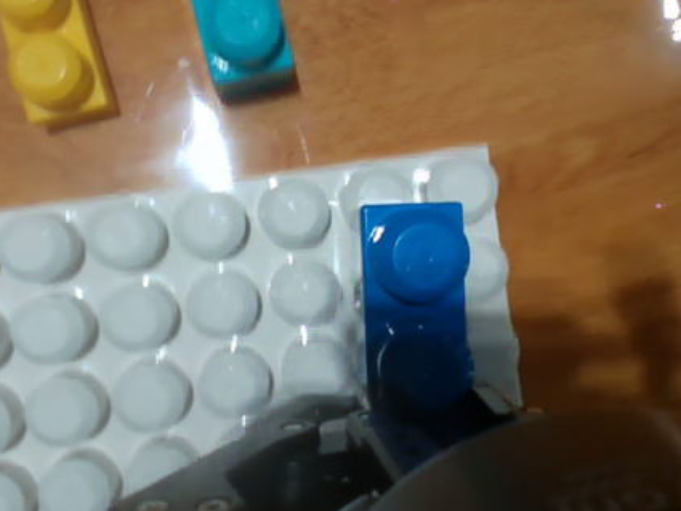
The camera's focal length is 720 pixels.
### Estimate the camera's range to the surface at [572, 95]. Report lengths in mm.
313 mm

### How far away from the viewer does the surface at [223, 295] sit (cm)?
26.8 cm

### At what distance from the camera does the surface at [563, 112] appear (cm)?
31.3 cm

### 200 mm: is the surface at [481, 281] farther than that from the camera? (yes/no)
Yes

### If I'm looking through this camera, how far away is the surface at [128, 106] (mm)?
296 mm

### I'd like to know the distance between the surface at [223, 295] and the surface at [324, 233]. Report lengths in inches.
1.8 in

